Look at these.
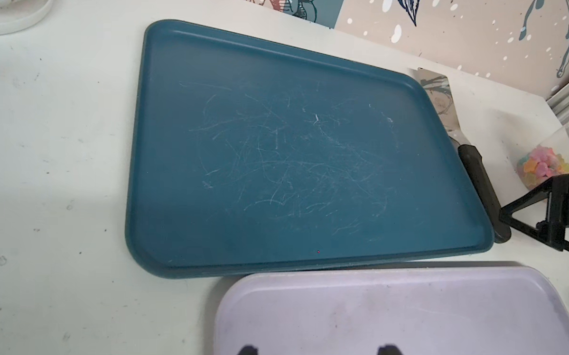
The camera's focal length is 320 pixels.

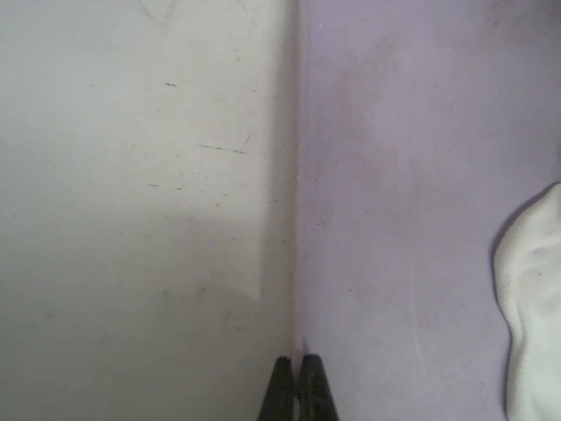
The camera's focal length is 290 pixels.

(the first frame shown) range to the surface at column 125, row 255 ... 0.237 m
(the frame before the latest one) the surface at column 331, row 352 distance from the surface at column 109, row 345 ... 0.148 m
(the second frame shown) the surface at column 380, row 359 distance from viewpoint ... 0.102 m
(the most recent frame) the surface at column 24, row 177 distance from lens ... 0.091 m
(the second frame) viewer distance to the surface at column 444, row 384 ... 0.103 m
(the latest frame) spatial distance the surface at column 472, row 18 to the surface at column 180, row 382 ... 0.174 m
